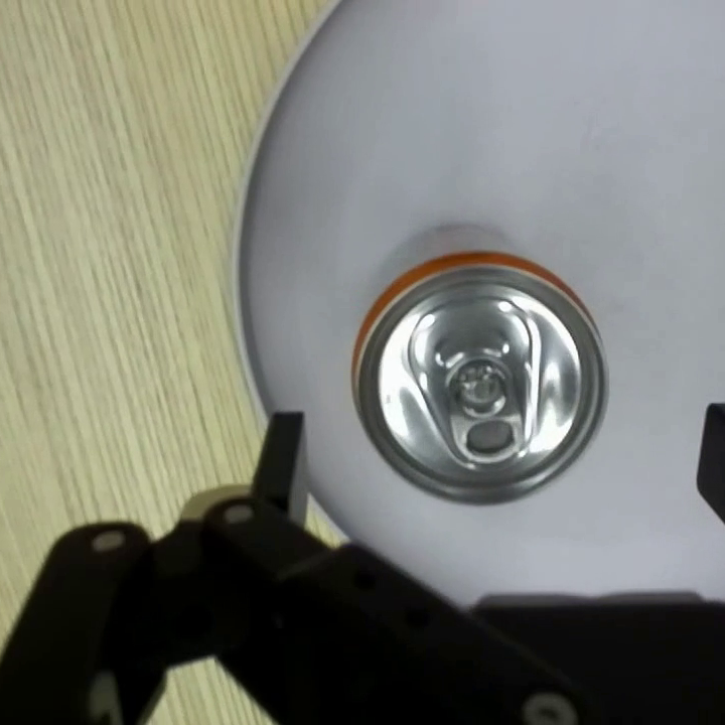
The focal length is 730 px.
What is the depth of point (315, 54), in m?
0.234
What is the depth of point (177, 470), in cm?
28.0
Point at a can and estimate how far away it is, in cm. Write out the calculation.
Pixel: (477, 360)
Endpoints: (388, 285), (568, 465)
Size in the image = sqrt((568 - 388)^2 + (465 - 285)^2) = 255 px
True size: about 5.6 cm
Distance from the camera = focal length * true size / size in the image = 730 * 5.6 / 255 = 16.0 cm
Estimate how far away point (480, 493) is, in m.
0.166
